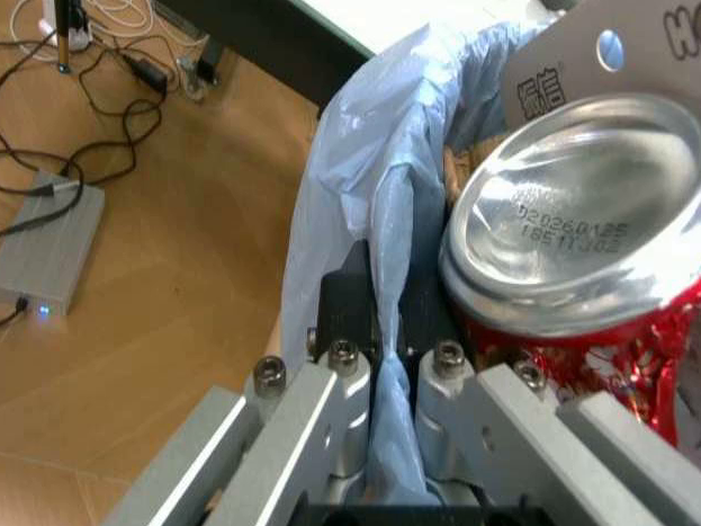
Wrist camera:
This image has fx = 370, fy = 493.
[request] Estimate the distance from the camera to the crinkly light-blue bag at pixel [359, 216].
a. 0.206 m
b. 0.121 m
[reply] b.
[request] Is the spot at [221, 239] in front of the spot at [37, 239], as seen from the camera?
a. Yes
b. No
[reply] b.
[request] What's the depth to the spot at [428, 251]?
a. 0.195 m
b. 0.116 m
[reply] b.
[request] The spot at [123, 106] — depth?
a. 1.097 m
b. 0.554 m
c. 0.780 m
d. 1.542 m
[reply] a.
[request] For this image, determine the depth of the spot at [191, 336].
a. 3.917 m
b. 0.418 m
c. 1.858 m
d. 0.882 m
[reply] d.
[request] Is the spot at [387, 252] located more distant from the camera compared to the spot at [340, 53]?
a. No
b. Yes
[reply] a.
[request] In the actual world, the crinkly light-blue bag at pixel [359, 216] is how far from the spot at [221, 239]?
a. 1.008 m
b. 1.871 m
c. 0.543 m
[reply] a.
